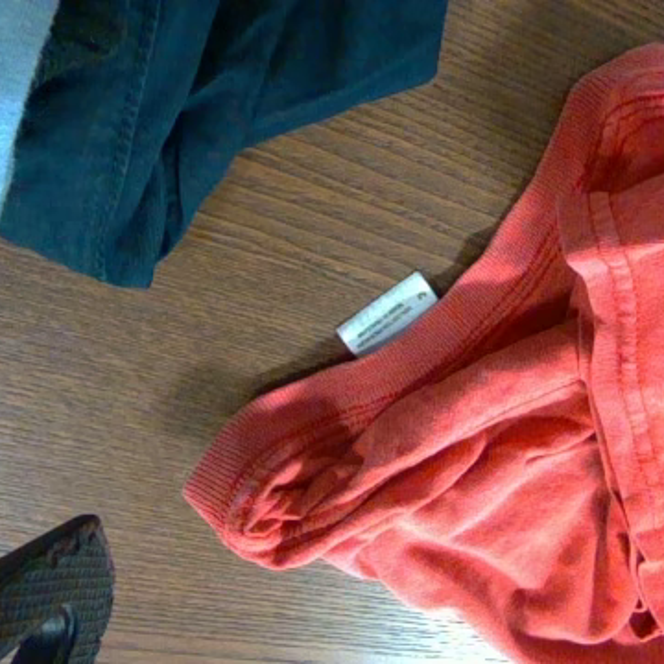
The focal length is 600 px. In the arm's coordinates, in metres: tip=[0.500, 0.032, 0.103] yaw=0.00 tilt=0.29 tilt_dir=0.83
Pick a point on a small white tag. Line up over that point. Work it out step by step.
Small white tag: pixel (397, 307)
Spot straight below the gripper: (341, 359)
Gap right in the picture ≈ 0.019 m
Gap up in the picture ≈ 0.016 m
Picture right, in the arm's axes = (cos(yaw), sin(yaw)) = (cos(0.00), sin(0.00)) = (1.000, 0.000)
Picture up, in the arm's axes = (-sin(yaw), cos(yaw)) = (0.000, 1.000)
Move = gap right * picture right + gap up * picture up = 0.019 * (1.000, 0.000) + 0.016 * (0.000, 1.000) = (0.019, 0.016) m
Target = tip + move = (0.500, 0.032) + (0.019, 0.016) = (0.519, 0.048) m
Length of the move = sqrt(0.019^2 + 0.016^2) = 0.025 m
Lined up before the move (within 0.02 m)? 0.025 >= 0.02, so no
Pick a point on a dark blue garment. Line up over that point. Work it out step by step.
Dark blue garment: pixel (216, 72)
Spot straight below the gripper: (341, 359)
Gap right in the picture ≈ -0.031 m
Gap up in the picture ≈ 0.081 m
Picture right, in the arm's axes = (cos(yaw), sin(yaw)) = (cos(0.00), sin(0.00)) = (1.000, 0.000)
Picture up, in the arm's axes = (-sin(yaw), cos(yaw)) = (0.000, 1.000)
Move = gap right * picture right + gap up * picture up = -0.031 * (1.000, 0.000) + 0.081 * (0.000, 1.000) = (-0.031, 0.081) m
Target = tip + move = (0.500, 0.032) + (-0.031, 0.081) = (0.469, 0.113) m
Length of the move = sqrt((-0.031)^2 + 0.081^2) = 0.087 m
Lined up before the move (within 0.02 m)? 0.087 >= 0.02, so no
